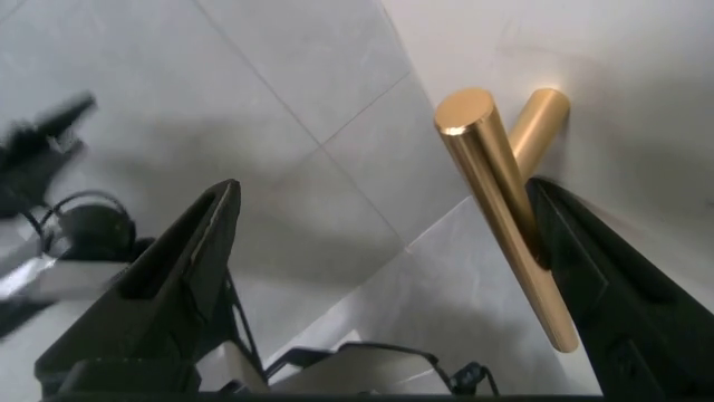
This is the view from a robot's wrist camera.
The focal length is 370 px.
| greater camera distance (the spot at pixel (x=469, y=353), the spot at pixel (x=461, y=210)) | spot at pixel (x=461, y=210) |
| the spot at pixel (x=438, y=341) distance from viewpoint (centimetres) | 75.5 |
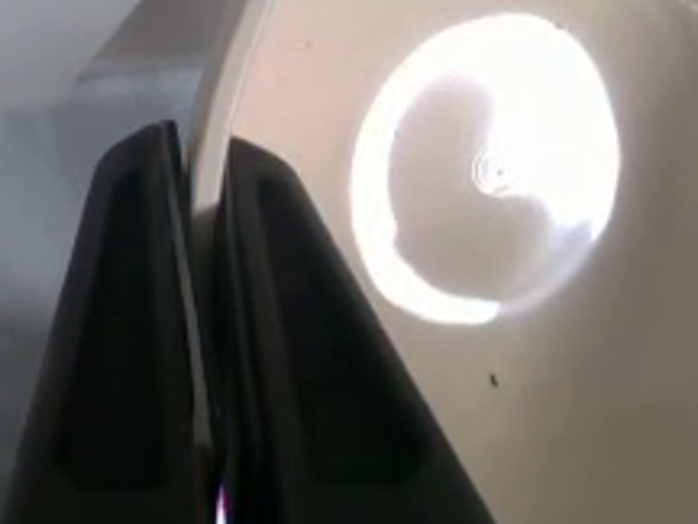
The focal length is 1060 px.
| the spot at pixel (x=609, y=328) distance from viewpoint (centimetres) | 17.5 |
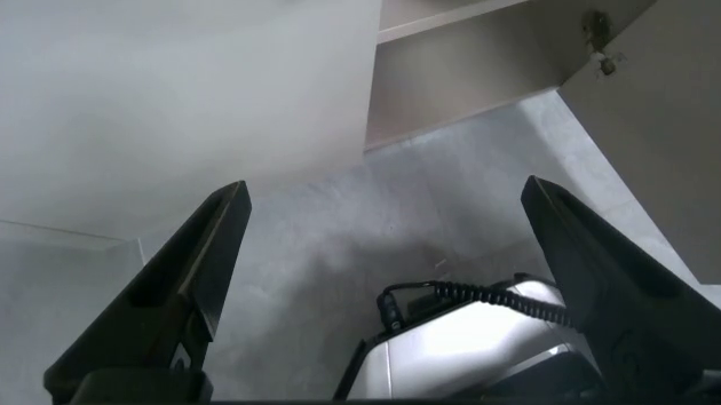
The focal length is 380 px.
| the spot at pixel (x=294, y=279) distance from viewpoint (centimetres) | 67.7 |
